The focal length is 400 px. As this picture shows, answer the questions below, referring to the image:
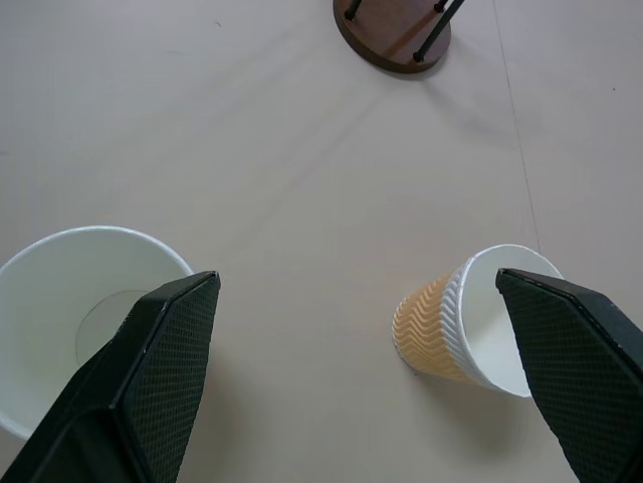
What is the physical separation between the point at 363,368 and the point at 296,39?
9.61 inches

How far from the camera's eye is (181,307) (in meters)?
0.08

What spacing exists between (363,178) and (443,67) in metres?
0.14

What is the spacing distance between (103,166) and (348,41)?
20.9 cm

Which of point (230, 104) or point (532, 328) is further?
point (230, 104)

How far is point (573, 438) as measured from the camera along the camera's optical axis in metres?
0.07

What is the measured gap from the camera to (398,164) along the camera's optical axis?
0.30m

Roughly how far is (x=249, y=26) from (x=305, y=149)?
103mm

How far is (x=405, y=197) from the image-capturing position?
11.64 inches

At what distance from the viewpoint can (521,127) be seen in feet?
1.18

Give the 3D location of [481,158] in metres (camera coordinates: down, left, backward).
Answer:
(-0.070, -0.141, -0.333)

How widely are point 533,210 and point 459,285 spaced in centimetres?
19.1

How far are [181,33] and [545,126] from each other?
0.33 meters

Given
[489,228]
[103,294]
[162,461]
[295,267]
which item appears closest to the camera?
[162,461]

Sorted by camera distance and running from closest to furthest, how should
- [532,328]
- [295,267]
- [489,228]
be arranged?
[532,328], [295,267], [489,228]

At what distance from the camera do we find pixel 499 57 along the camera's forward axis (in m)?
0.37

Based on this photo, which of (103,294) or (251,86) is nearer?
(103,294)

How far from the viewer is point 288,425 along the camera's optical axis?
226 mm

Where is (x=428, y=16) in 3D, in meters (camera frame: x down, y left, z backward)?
(-0.200, -0.101, -0.347)

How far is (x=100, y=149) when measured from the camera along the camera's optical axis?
23.3 centimetres

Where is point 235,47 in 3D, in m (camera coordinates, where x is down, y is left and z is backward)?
(-0.138, 0.056, -0.280)

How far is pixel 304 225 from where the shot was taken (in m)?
0.26

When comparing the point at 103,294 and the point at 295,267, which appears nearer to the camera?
the point at 103,294
